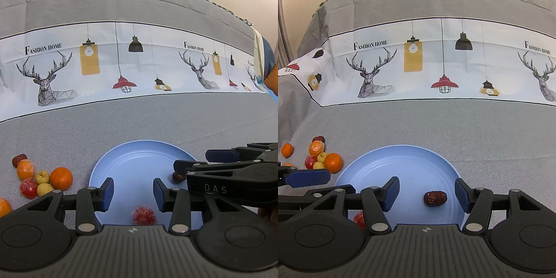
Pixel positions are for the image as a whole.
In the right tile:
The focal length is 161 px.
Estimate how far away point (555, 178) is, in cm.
22.6
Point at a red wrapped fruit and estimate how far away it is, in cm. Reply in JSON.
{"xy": [359, 220], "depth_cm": 16.2}
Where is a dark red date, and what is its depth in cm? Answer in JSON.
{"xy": [434, 199], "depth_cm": 20.9}
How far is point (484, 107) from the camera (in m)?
0.387
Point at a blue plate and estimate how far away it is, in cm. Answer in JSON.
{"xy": [407, 167], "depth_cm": 26.4}
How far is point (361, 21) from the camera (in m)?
0.419
